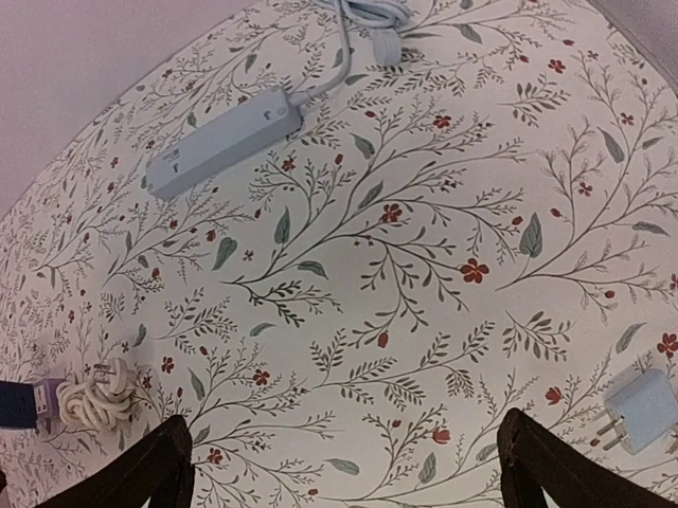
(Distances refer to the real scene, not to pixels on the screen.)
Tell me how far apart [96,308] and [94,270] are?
1.94 inches

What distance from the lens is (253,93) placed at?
0.35m

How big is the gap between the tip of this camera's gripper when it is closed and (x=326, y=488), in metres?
0.18

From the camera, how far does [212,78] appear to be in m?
0.39

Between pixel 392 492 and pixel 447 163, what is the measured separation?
24.8 centimetres

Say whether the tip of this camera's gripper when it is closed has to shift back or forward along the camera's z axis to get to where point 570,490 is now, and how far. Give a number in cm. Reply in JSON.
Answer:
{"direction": "back", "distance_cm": 3.9}

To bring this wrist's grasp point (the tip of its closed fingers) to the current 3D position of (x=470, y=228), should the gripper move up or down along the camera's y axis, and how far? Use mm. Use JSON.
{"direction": "up", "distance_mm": 70}

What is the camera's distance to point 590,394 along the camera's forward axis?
0.625ft

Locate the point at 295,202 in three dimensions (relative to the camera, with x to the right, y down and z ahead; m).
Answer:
(-0.038, -0.041, 0.300)

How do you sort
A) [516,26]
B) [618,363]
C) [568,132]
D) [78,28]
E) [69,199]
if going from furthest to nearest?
1. [69,199]
2. [78,28]
3. [516,26]
4. [568,132]
5. [618,363]

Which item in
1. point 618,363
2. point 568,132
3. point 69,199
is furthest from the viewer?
point 69,199

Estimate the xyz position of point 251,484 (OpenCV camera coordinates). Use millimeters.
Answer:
(-72, 190, 247)

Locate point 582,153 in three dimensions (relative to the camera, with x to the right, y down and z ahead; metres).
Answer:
(0.189, -0.077, 0.232)

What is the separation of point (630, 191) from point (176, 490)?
32.0cm

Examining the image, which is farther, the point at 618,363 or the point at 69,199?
the point at 69,199

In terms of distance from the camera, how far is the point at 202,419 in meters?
0.28

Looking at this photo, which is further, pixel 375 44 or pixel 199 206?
pixel 199 206

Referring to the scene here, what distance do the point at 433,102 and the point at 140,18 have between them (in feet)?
1.34

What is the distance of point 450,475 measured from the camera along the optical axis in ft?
0.68

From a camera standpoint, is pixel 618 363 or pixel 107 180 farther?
pixel 107 180

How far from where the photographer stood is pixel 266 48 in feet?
1.22

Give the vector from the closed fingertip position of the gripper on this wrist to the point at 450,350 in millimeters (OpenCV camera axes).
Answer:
(73, 14, 138)

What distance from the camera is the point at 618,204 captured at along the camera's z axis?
8.41 inches

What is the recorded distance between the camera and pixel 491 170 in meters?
0.25

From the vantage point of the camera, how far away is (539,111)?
9.89 inches

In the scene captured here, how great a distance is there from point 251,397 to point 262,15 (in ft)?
1.47

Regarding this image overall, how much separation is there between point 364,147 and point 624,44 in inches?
11.36
